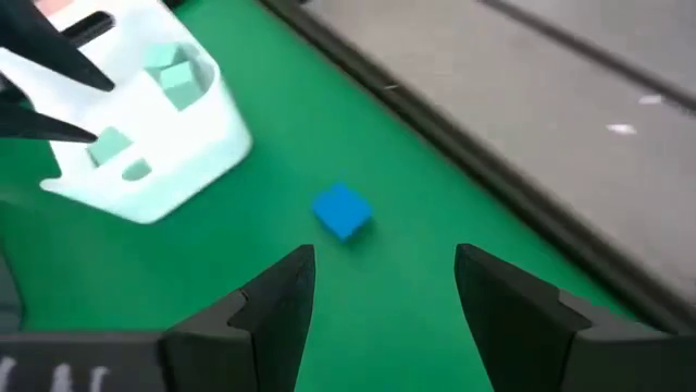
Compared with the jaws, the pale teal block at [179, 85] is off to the left.
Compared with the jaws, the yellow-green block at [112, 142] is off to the left.
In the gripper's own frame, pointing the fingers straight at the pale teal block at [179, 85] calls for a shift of 16.5 centimeters left and 4.0 centimeters up.
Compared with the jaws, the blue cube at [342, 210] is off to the left.
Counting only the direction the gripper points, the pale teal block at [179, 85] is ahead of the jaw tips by 24.0 centimeters.
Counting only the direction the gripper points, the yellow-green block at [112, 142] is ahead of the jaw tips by 21.9 centimeters.
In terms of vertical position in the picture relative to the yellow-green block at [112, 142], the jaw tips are further down.
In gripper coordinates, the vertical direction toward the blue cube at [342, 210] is down.
